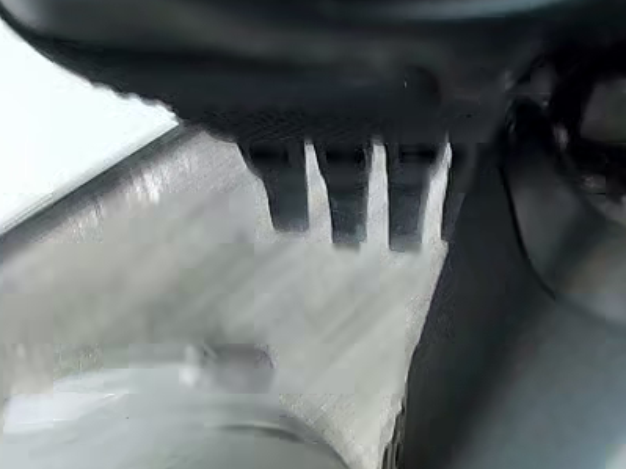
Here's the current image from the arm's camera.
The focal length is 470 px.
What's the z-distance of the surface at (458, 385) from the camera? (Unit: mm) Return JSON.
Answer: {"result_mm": 67}
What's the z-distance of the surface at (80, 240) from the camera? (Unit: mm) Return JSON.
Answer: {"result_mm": 572}
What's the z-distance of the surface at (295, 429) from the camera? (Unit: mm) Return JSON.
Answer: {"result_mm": 123}
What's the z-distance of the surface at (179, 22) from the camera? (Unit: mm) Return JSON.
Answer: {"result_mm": 54}
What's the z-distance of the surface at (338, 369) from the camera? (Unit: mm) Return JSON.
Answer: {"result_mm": 586}
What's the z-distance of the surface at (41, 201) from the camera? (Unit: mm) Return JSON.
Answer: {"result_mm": 562}
